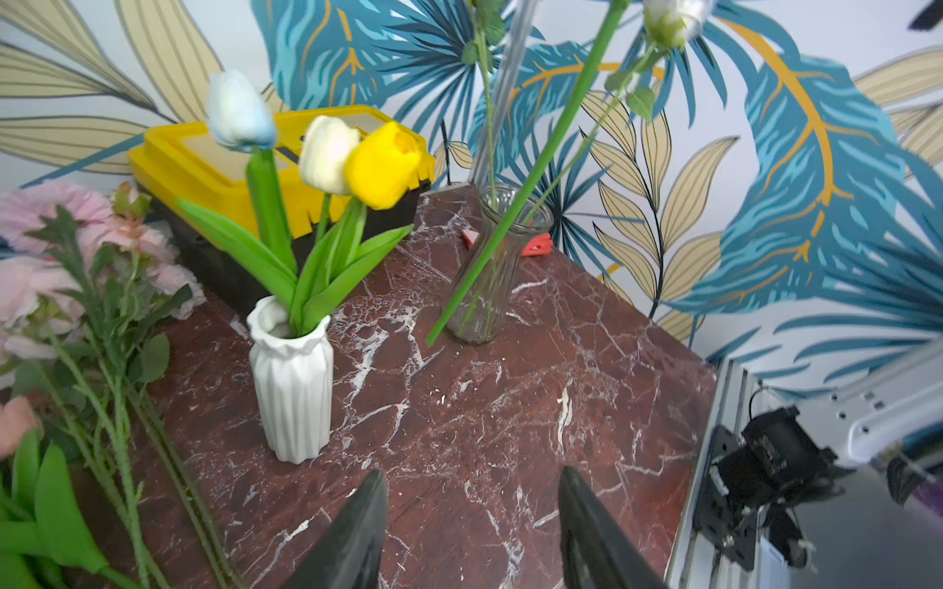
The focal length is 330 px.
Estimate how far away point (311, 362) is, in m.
0.256
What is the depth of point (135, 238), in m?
0.343
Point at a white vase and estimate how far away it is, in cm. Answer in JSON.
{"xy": [292, 364], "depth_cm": 24.5}
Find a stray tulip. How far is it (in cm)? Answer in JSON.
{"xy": [384, 160], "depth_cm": 18.0}
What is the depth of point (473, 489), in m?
0.377
